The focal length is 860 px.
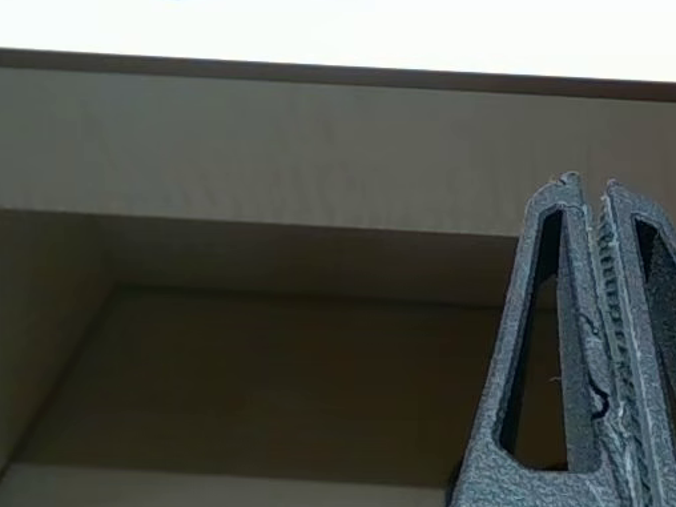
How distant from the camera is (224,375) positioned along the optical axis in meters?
1.48

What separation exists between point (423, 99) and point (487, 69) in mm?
58

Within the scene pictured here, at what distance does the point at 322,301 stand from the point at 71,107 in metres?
0.85

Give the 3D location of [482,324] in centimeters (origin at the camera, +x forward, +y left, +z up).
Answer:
(148.2, -25.3, -12.2)

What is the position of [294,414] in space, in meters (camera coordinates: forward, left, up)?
(1.394, 0.059, -0.250)

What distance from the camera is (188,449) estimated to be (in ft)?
4.51

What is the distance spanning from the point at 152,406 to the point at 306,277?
1.068 ft

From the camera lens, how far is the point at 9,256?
1.36m

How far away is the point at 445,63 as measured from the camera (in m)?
0.67

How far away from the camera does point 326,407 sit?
55.08 inches

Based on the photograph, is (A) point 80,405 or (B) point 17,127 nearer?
(B) point 17,127

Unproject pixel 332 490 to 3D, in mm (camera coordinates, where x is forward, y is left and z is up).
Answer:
(1286, 2, -343)

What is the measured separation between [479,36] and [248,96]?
0.20m

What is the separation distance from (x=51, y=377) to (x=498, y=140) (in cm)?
101.5

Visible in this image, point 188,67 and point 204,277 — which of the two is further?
point 204,277

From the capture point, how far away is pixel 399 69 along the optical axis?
26.67 inches

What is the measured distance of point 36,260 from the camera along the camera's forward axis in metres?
1.43

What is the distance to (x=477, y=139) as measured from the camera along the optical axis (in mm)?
700

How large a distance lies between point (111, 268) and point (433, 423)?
0.66 m

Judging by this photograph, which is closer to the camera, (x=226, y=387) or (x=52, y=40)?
(x=52, y=40)

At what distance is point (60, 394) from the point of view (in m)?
1.49
